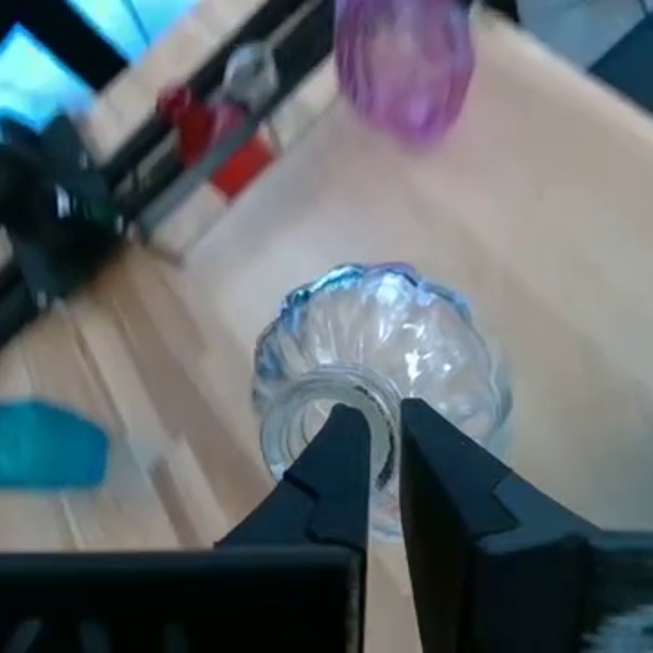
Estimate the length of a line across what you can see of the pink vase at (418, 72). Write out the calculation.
Real size ≈ 5.6 cm
Edges: (338, 72), (470, 72)
Size in pixels = 470 − 338 = 132 px
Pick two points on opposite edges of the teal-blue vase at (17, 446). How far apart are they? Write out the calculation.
Real size ≈ 6.3 cm
Edges: (17, 403), (17, 488)
Size in pixels = 488 − 403 = 85 px
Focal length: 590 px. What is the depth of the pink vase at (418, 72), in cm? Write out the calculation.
Depth = focal length × real size / size in pixels = 590 × 5.6 / 132 = 25.0 cm
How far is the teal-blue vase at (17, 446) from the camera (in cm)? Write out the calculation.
Depth = focal length × real size / size in pixels = 590 × 6.3 / 85 = 43.7 cm
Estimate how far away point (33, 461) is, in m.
0.427
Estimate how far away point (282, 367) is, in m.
0.140
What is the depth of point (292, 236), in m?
0.301
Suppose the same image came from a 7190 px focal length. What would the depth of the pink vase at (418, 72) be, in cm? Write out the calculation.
Depth = focal length × real size / size in pixels = 7190 × 5.6 / 132 = 305.0 cm
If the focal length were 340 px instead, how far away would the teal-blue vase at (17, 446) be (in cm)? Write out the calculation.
Depth = focal length × real size / size in pixels = 340 × 6.3 / 85 = 25.2 cm
